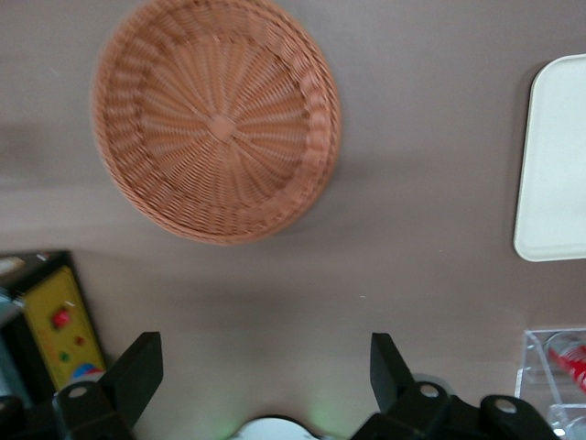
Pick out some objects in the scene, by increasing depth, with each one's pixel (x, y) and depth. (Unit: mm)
1. round wicker basket: [219, 121], 464 mm
2. yellow and black box: [48, 340], 488 mm
3. white plastic tray: [551, 221], 489 mm
4. clear plastic container: [540, 381], 584 mm

